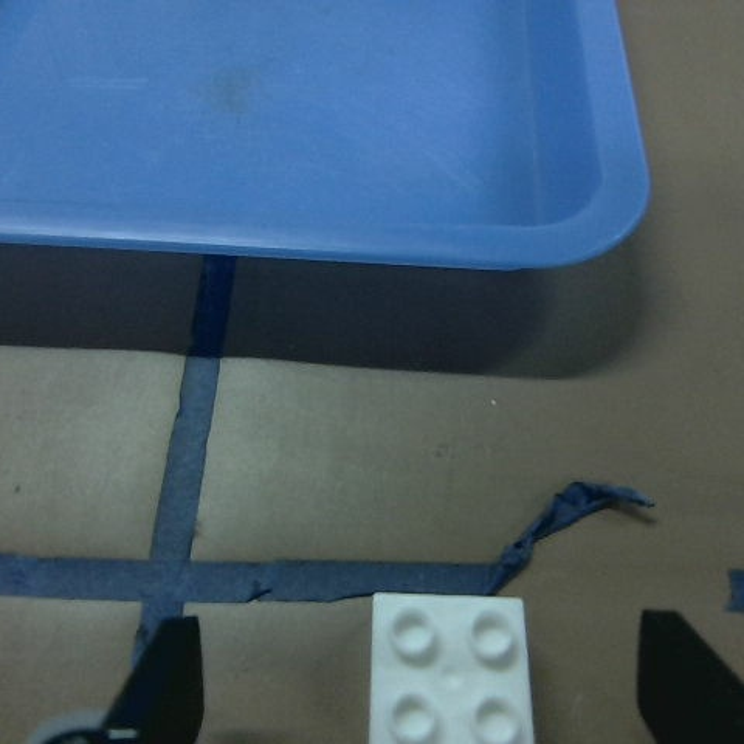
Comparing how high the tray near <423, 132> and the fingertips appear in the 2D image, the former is higher.
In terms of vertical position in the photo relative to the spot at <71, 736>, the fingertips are further up.
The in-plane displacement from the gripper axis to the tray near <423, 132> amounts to 1 centimetre right and 14 centimetres up.
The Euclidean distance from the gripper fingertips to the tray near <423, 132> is 18 centimetres.
